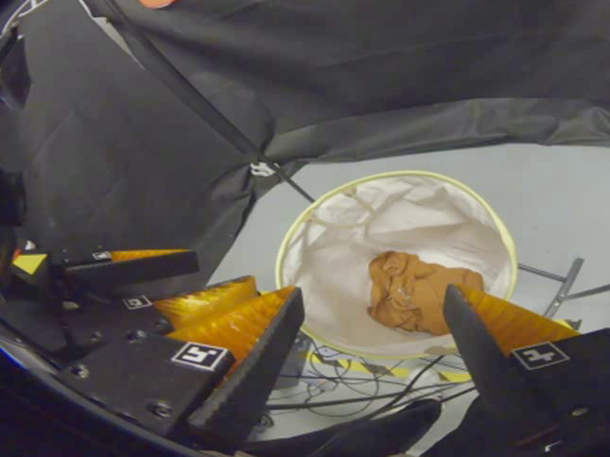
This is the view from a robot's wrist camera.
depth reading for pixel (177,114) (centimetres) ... 74.4
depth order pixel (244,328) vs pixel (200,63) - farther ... pixel (200,63)
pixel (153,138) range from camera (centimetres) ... 78.8
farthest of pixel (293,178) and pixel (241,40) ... pixel (293,178)
